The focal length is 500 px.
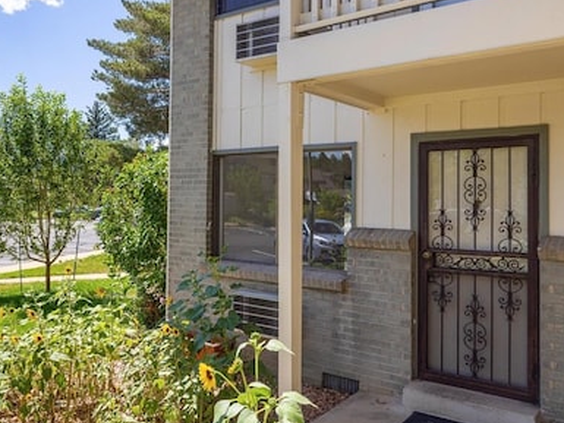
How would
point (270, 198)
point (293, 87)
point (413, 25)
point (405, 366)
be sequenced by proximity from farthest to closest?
point (270, 198), point (405, 366), point (293, 87), point (413, 25)

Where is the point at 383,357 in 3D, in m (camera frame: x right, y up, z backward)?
(0.89, -1.29, -4.41)

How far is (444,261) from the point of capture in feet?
13.8

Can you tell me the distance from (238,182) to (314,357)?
6.76 feet

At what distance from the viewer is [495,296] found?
3.97 m

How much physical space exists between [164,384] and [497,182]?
294 centimetres

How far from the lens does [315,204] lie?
492cm

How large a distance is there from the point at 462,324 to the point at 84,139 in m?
8.06

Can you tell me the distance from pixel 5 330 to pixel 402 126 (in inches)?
143

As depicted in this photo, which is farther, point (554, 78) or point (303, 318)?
point (303, 318)

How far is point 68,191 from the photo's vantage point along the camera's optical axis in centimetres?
942

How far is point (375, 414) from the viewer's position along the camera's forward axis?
4025 millimetres

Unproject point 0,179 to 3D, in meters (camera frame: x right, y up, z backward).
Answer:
(-5.04, 0.58, -8.99)

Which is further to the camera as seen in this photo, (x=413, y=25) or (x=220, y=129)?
(x=220, y=129)

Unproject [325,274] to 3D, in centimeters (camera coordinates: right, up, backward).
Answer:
(42, -60, -476)

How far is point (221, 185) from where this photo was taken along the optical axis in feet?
18.7

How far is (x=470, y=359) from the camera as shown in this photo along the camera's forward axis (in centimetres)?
410

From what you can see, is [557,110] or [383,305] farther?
[383,305]

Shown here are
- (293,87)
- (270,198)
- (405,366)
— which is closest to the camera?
(293,87)

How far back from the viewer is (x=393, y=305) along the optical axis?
4.35 m

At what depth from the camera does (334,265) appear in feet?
15.8

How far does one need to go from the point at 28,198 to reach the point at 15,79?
2195 millimetres

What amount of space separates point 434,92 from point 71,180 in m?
7.45
